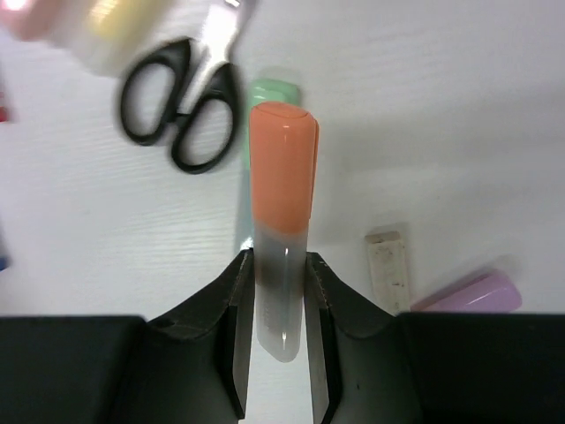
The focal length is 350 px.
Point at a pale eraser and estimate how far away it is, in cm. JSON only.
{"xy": [385, 247], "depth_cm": 19.4}
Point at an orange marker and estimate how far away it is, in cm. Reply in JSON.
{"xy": [283, 130], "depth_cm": 10.2}
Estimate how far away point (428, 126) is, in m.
0.178
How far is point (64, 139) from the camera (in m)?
0.196
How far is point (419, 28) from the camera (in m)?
0.163
